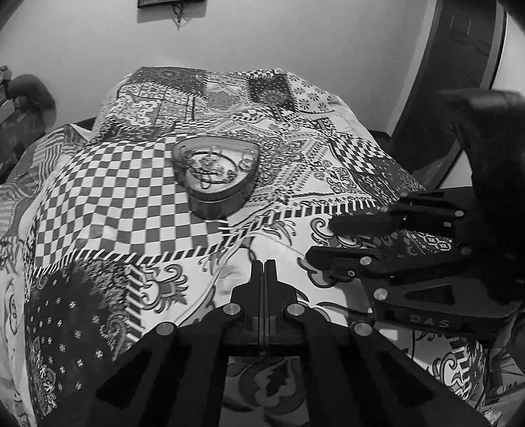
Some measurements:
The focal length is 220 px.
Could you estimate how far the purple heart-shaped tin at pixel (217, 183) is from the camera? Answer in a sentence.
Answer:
The range from the camera to the purple heart-shaped tin at pixel (217, 183) is 195 millimeters.
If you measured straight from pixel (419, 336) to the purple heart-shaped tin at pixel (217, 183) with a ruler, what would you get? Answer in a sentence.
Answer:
Measured in 3D, the distance from pixel (419, 336) to the purple heart-shaped tin at pixel (217, 183) is 205 millimeters.
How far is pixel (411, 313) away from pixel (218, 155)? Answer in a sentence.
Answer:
distance from pixel (411, 313) to pixel (218, 155) is roughly 225 millimeters
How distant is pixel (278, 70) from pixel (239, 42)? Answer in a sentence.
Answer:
The distance of pixel (239, 42) from pixel (278, 70) is about 687 millimeters.
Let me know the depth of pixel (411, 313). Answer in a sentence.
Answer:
The distance between the camera and pixel (411, 313) comes out to 72 millimeters.
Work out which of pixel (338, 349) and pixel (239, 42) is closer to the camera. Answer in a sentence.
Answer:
When pixel (338, 349) and pixel (239, 42) are compared by distance to the camera, the closer is pixel (338, 349).
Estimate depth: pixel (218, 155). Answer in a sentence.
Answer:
The camera is separated from pixel (218, 155) by 230 millimeters.
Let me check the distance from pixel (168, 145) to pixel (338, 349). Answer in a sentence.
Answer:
The distance from pixel (168, 145) to pixel (338, 349) is 283 millimeters.
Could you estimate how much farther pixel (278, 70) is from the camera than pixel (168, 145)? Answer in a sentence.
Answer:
With pixel (168, 145) set to zero depth, pixel (278, 70) sits at 404 millimeters.
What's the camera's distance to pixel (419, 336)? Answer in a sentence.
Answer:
The distance between the lens and pixel (419, 336) is 93 millimeters.
